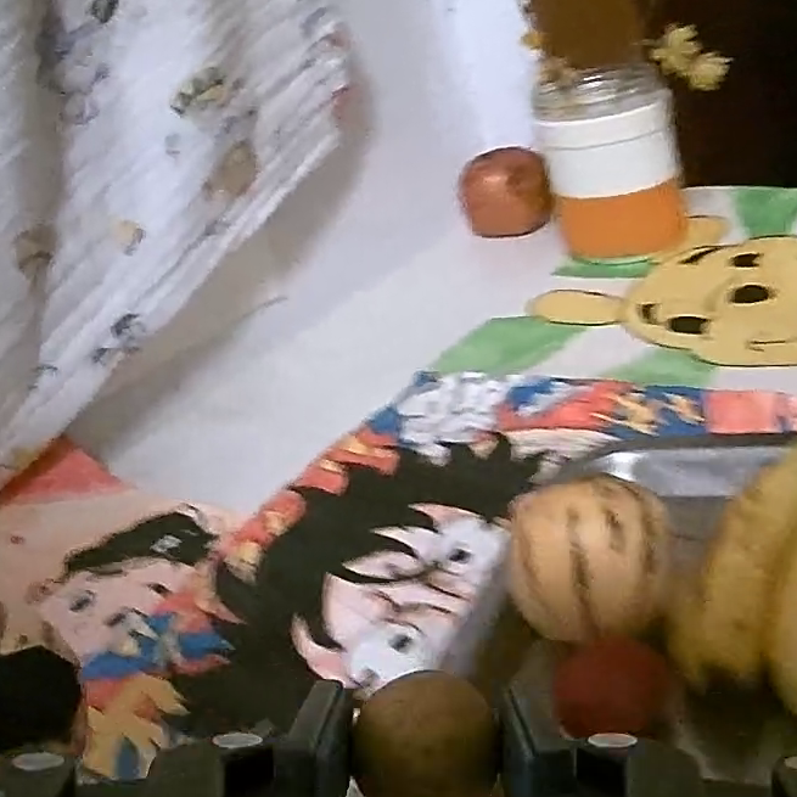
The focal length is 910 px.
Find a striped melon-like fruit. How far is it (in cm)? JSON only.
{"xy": [591, 561], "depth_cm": 24.6}
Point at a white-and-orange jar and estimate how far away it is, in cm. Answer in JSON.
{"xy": [616, 178], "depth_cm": 48.6}
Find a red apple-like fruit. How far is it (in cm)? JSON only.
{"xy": [506, 192], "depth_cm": 57.6}
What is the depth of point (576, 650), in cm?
24.5
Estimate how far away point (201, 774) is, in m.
0.086
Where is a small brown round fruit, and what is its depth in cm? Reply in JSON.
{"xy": [424, 746], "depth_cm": 12.7}
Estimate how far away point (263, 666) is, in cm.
30.5
